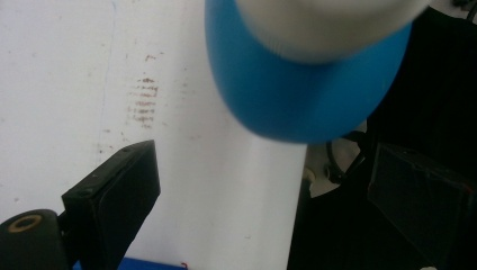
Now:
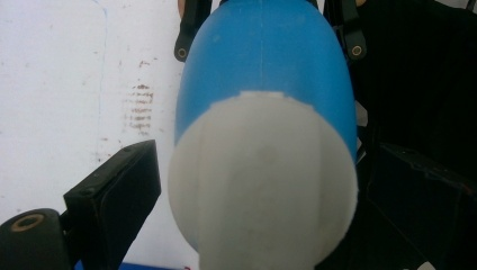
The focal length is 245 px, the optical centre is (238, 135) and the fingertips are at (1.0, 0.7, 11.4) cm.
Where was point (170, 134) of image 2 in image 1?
[173, 128]
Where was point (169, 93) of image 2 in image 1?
[173, 88]
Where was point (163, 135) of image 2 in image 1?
[166, 129]
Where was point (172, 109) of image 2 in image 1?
[176, 103]
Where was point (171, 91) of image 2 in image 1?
[176, 86]
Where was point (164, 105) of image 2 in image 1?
[168, 99]
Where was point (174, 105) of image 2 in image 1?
[179, 98]
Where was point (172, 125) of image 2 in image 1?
[175, 119]
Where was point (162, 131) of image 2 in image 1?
[165, 124]
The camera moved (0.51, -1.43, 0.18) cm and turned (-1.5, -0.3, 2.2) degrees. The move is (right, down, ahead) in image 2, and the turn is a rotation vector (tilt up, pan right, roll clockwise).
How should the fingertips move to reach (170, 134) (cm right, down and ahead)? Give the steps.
Match in image 1: (173, 128)
Lens distortion: small
Without the rotation = (173, 128) rotated by (1.5, 0.3, -2.2) degrees = (174, 124)
Parallax in y = 124 − 134 = -10 px
Pixels from centre = 124 − 135 = -11 px
Depth = (focal length × move down − pixels from centre × move ahead) / parallax = (245 × (-1.43) − (-11) × 0.18) / (-10) = (-350.35 − (-1.98)) / (-10) = -348.37 / (-10) = 34.8 cm
Right of the camera = (x − centre x) × depth / focal length = (170 − 238) × 34.8 / 245 = -9.7 cm
Down from the camera = (y − centre y) × depth / focal length = (134 − 135) × 34.8 / 245 = -0.1 cm
Offset = (right, down, depth) − fingertips = (-9.7, -0.1, 34.8) − (1.0, 0.7, 11.4) = (-10.7, -0.8, 23.4) cm
Is that point where the fingertips would close? no
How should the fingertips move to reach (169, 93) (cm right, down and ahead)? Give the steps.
Match in image 1: (173, 88)
Lens distortion: small
Without the rotation = (173, 88) rotated by (1.5, 0.3, -2.2) degrees = (172, 84)
Parallax in y = 84 − 93 = -9 px, too small to triangulate
Estimated depth ≈ 35.0 cm
Right of the camera ≈ -10.0 cm
Down from the camera ≈ -5.9 cm
Offset = (right, down, depth) − fingertips = (-10.0, -5.9, 35.0) − (1.0, 0.7, 11.4) = (-11.0, -6.6, 23.6) cm
Is that point where the fingertips would close? no
